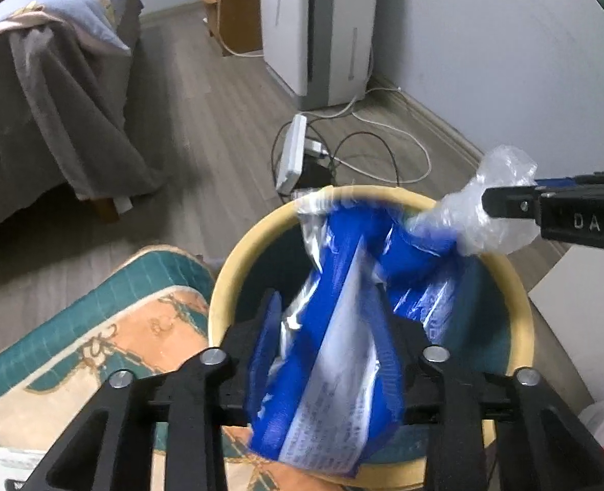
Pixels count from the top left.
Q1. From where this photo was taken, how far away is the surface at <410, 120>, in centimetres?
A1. About 82.1 cm

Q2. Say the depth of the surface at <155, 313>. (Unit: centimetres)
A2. About 24.6 cm

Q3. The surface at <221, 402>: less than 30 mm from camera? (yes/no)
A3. No

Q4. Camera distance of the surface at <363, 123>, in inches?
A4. About 33.0 in

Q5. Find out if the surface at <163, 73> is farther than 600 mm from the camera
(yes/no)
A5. Yes

